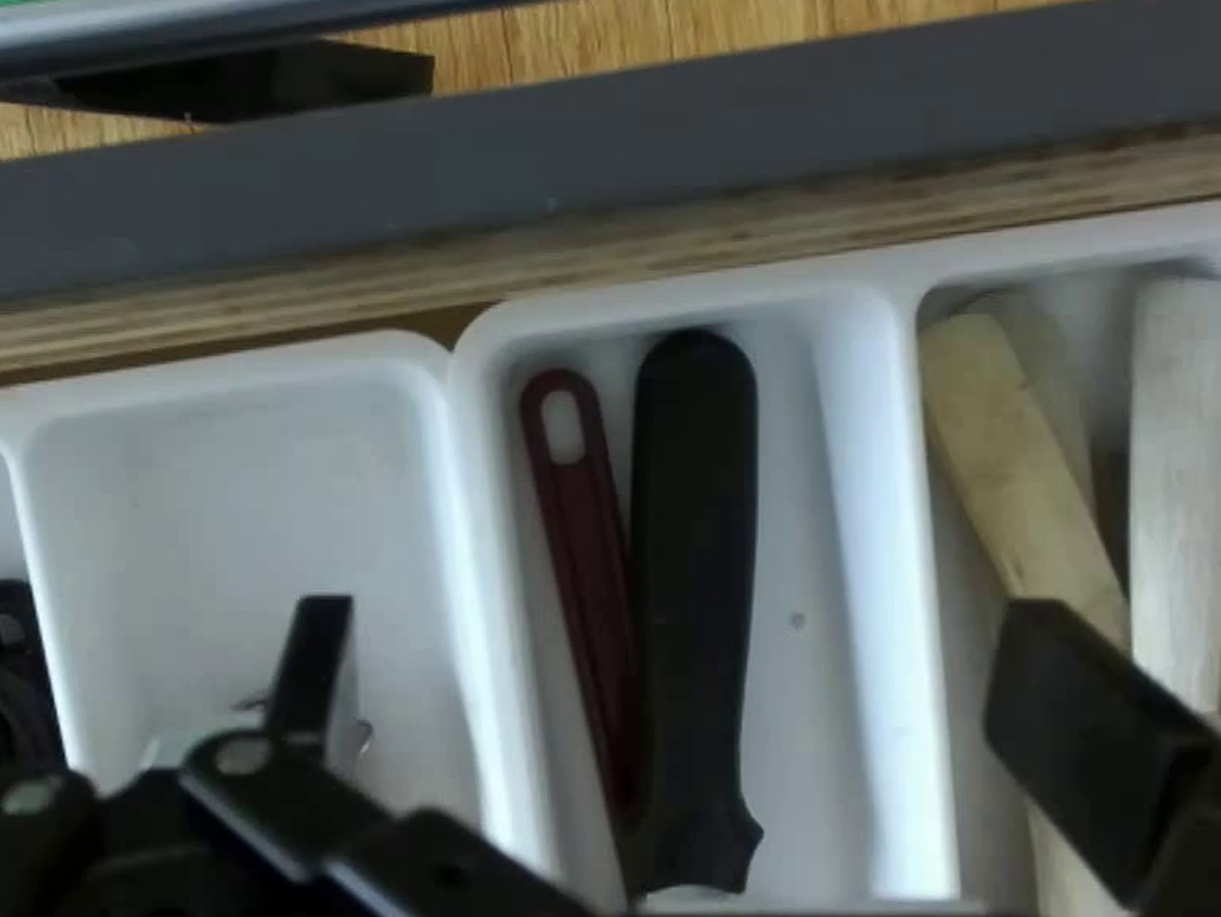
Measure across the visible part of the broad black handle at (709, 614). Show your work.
Real span ≈ 2.7 cm
Opposite edges: (637, 614), (749, 614)
Span in pixels = 749 - 637 = 112 px
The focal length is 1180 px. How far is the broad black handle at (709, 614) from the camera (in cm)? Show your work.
Distance = focal length × real span / span in pixels = 1180 × 2.7 / 112 = 28.4 cm
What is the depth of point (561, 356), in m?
0.287
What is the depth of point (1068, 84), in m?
0.182
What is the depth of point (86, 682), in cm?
26.5
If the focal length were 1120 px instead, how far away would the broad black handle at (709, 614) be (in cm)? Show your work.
Distance = focal length × real span / span in pixels = 1120 × 2.7 / 112 = 27.0 cm
